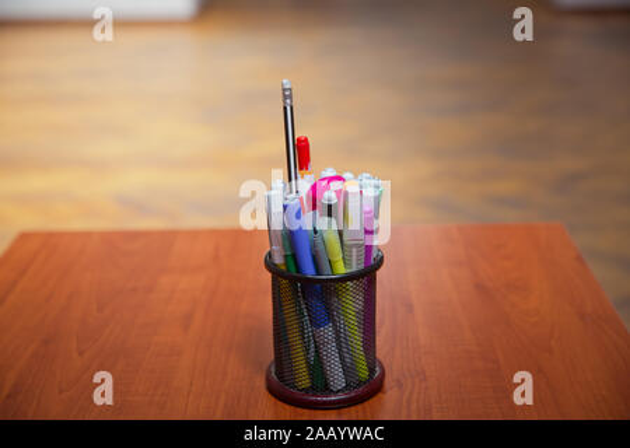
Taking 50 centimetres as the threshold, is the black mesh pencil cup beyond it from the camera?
yes
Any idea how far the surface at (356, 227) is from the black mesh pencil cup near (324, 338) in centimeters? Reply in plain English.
That's roughly 8.8 centimetres.
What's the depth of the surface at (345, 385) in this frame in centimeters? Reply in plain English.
Roughly 103.4 centimetres from the viewpoint.
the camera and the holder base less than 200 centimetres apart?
yes
